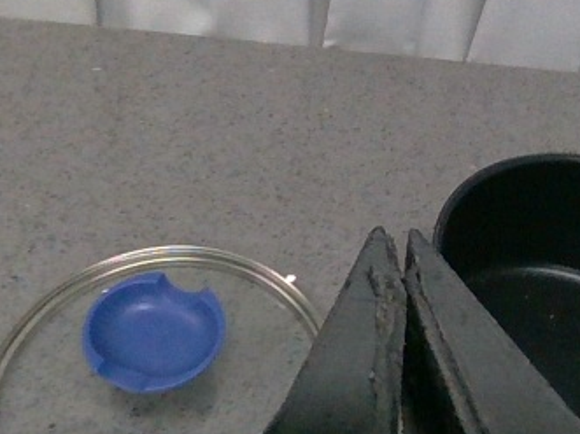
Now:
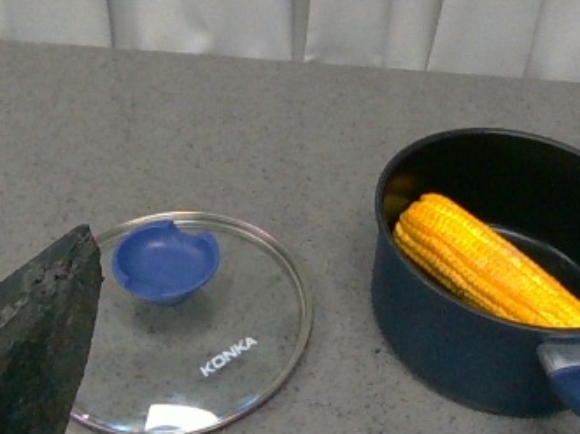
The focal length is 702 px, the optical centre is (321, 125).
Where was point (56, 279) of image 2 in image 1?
on the gripper
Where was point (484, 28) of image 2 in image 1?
[538, 15]
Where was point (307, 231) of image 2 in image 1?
[332, 272]
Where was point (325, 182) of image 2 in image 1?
[352, 205]
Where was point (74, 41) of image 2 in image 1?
[53, 17]
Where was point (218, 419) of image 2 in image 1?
out of view
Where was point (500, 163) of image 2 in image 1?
out of view
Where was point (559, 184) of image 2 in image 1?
out of view
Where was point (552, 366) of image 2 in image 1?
out of view
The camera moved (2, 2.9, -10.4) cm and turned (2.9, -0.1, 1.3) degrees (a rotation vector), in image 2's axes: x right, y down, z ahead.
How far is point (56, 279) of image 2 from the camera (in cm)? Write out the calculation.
Match in image 1: it moves with the camera, so can't triangulate
Estimated depth: about 8.4 cm
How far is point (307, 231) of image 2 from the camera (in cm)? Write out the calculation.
Match in image 1: (332, 272)
Lens distortion: small
With the camera's turn undone = (332, 272) rotated by (-2.9, 0.1, -1.3) degrees = (337, 309)
Parallax in y = 309 - 231 = 78 px
Pixels from centre = 309 - 125 = 184 px
Depth = (focal length * move down - pixels from centre * move ahead) / parallax = (702 * 2.9 - 184 * (-10.4)) / 78 = (2035.8 - (-1913.6)) / 78 = 3949.4 / 78 = 50.6 cm
